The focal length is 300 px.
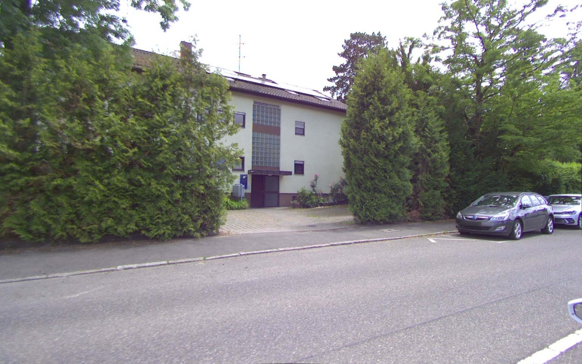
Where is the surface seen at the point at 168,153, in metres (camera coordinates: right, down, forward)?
(-3.31, -0.79, 7.92)

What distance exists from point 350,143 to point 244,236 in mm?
5519

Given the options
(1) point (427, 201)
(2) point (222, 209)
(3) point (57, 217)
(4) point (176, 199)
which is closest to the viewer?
(3) point (57, 217)

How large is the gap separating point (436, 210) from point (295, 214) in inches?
268

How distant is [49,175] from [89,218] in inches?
50.5

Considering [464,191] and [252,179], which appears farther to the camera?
[252,179]

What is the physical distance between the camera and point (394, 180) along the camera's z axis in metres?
12.1

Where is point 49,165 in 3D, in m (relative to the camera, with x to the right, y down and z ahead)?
(-5.72, -0.41, 7.01)

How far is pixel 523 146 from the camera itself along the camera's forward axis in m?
16.3

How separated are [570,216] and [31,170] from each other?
18.3m

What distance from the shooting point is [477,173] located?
601 inches

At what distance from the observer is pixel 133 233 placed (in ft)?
26.2

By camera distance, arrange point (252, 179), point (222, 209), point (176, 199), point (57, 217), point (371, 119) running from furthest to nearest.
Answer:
point (252, 179) > point (371, 119) > point (222, 209) > point (176, 199) > point (57, 217)

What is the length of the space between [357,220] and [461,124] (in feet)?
33.9

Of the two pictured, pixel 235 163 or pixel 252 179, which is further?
pixel 252 179

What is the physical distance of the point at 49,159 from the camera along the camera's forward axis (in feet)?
22.7

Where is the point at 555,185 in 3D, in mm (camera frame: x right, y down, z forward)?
(18111, 91, 20604)

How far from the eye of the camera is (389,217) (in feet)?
41.4

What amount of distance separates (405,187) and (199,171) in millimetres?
8388

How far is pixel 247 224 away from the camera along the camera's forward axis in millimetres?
11182

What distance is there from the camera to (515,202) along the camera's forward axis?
32.7 ft

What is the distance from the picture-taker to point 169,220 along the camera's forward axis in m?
8.23

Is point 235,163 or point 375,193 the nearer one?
point 235,163
